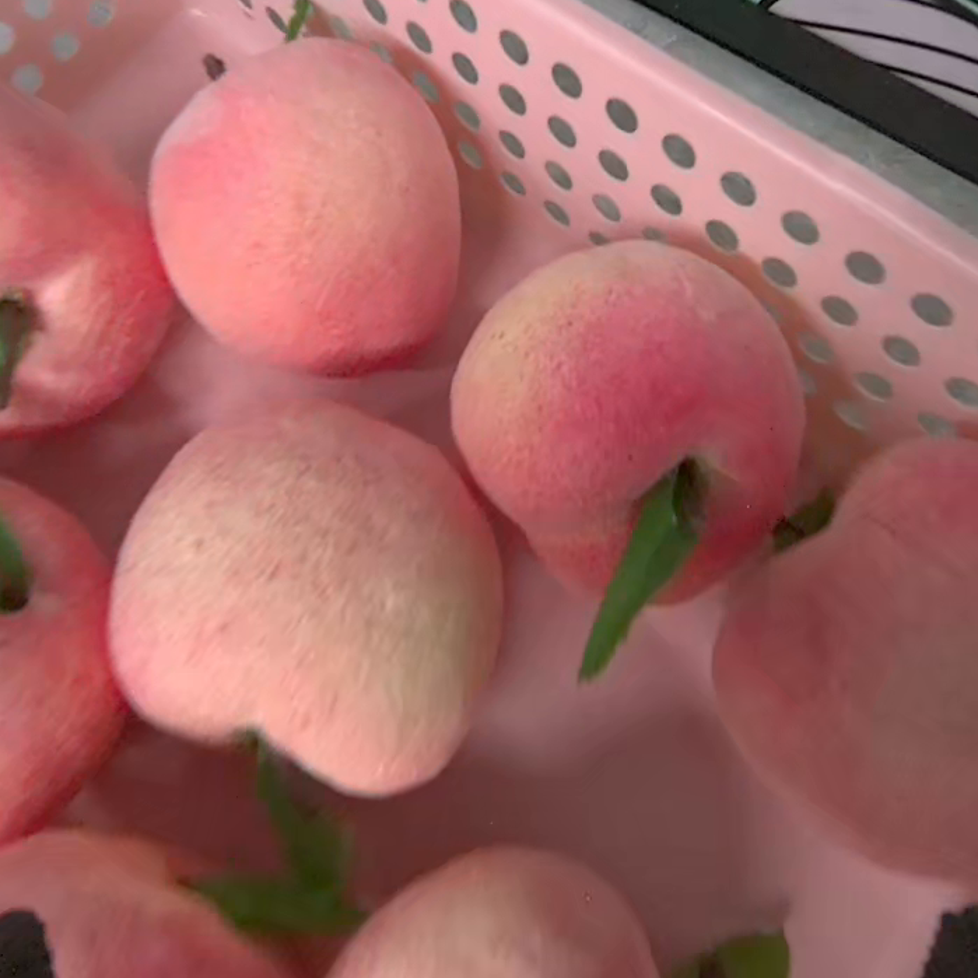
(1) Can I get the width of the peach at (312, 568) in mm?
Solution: Looks like 74 mm.
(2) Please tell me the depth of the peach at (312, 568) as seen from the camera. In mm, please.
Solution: 173 mm or so.
